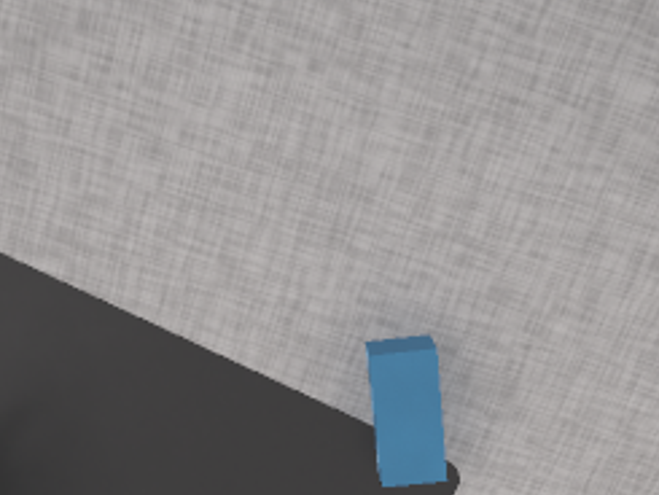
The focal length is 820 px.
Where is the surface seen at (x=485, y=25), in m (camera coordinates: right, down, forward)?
(0.059, -0.084, 0.331)

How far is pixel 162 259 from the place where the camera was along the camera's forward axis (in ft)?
1.126

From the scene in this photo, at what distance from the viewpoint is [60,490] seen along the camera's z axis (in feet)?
1.184

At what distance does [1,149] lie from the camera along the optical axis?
0.332 m

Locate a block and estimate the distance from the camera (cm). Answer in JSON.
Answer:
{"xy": [407, 410], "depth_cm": 33.8}

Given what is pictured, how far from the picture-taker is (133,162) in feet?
1.100

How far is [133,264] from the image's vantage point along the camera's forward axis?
343 millimetres

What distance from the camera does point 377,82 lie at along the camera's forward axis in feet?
1.094

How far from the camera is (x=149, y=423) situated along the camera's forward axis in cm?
35.6

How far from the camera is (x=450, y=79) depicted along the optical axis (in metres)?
0.334
